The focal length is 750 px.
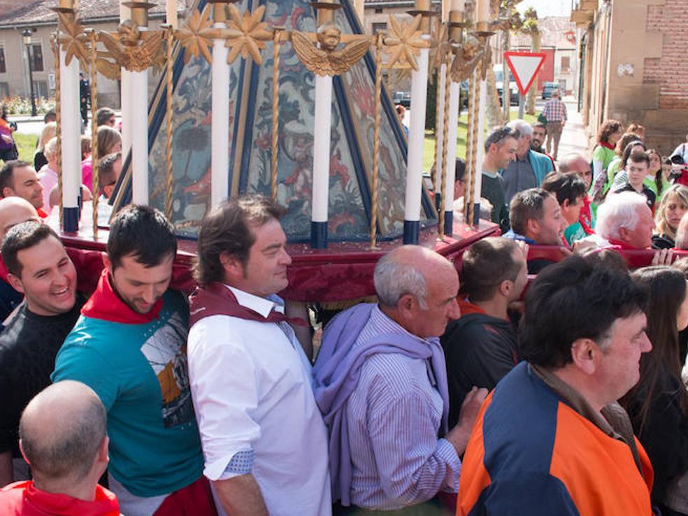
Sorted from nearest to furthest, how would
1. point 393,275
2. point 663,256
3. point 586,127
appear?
point 393,275 → point 663,256 → point 586,127

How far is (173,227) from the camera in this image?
3036 millimetres

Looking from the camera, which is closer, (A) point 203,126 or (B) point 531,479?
(B) point 531,479

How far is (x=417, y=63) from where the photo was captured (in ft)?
9.16

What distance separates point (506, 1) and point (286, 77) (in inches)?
1018

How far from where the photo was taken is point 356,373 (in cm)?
250

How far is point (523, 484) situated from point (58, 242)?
5.93ft

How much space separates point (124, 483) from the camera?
2.53 m

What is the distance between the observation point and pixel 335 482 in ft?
8.78

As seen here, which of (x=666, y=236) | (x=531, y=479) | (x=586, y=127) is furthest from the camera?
(x=586, y=127)

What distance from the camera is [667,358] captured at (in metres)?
2.81

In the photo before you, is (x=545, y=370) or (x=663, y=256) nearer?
(x=545, y=370)

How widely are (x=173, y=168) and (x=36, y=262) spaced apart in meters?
0.73

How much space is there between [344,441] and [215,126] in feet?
3.86

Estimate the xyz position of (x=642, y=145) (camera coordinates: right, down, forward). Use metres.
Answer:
(2.92, -1.10, 7.41)

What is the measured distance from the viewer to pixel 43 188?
577 cm

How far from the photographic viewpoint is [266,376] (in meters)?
2.35

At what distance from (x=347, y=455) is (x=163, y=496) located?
2.10 feet

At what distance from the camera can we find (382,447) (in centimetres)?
241

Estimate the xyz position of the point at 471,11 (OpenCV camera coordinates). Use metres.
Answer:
(2.56, -4.93, 15.22)

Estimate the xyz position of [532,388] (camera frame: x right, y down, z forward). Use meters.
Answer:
(0.48, 0.33, 1.90)

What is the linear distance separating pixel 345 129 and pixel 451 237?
651 millimetres
